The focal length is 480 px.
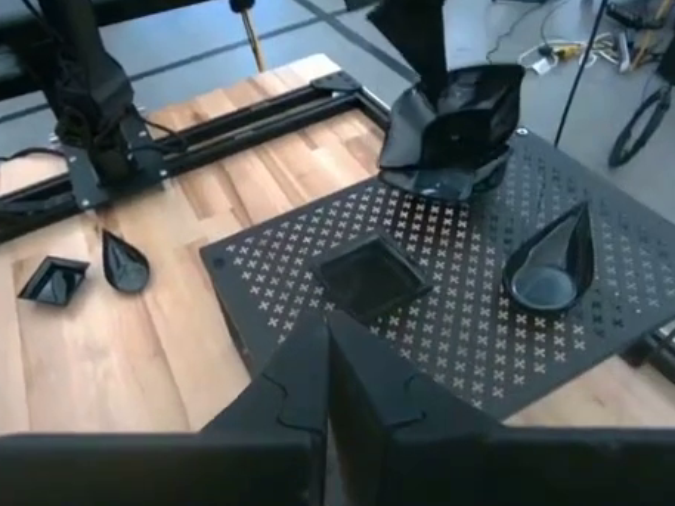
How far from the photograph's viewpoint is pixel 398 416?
0.064 metres

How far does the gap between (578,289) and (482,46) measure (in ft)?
8.487

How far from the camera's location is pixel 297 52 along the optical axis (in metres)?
2.654

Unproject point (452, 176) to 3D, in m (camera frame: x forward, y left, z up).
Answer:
(0.378, -0.086, 0.059)

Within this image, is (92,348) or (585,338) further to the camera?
(92,348)

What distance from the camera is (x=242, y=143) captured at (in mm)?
676

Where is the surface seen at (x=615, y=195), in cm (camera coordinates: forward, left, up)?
(40.5, -21.8, 4.6)

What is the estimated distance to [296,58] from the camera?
261.7 centimetres

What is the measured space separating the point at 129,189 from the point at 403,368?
23.86 inches

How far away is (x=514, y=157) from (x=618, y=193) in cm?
8.4

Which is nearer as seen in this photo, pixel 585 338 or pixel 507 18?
pixel 585 338

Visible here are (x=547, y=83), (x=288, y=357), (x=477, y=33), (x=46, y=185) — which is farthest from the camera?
(x=477, y=33)

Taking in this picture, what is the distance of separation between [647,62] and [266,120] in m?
2.379

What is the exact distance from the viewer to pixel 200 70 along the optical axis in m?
2.549

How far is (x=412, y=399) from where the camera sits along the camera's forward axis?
0.068 m

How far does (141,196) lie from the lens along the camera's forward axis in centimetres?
61.9

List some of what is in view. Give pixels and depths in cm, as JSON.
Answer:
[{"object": "teardrop plate", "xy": [547, 263], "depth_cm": 34.0}, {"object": "square plate", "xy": [371, 278], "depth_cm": 34.0}]

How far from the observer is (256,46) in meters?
1.125
